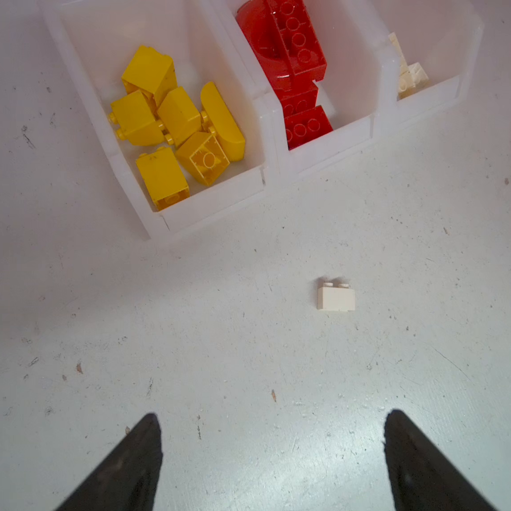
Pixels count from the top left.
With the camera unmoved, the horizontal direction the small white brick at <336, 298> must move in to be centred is left.
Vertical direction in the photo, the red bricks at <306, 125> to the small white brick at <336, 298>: down.
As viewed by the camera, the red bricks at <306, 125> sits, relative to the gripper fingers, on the right.
